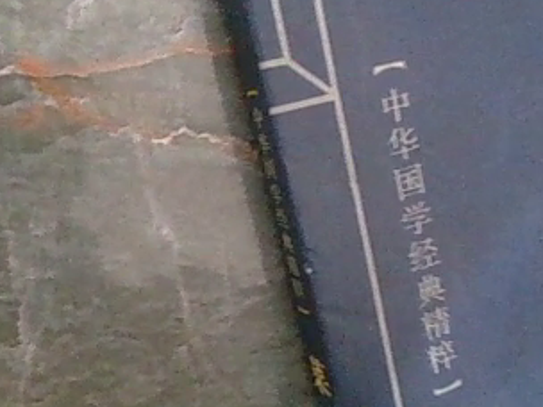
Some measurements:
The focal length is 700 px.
From the viewpoint of this photo, the spot at (426,50) is 0.09 metres away.
Seen from the camera, the spot at (120,297) lies at a depth of 0.09 metres.
A straight line from the spot at (190,86) to the spot at (43,113) would be 0.02 metres long.
The camera is separated from the spot at (43,113) by 0.08 metres.
Along the camera's viewing axis, the spot at (127,40) is 0.09 metres out.
The distance between the lens and the spot at (231,227) is 0.09 metres.
The distance from the camera to the spot at (190,86) is 0.09 metres.
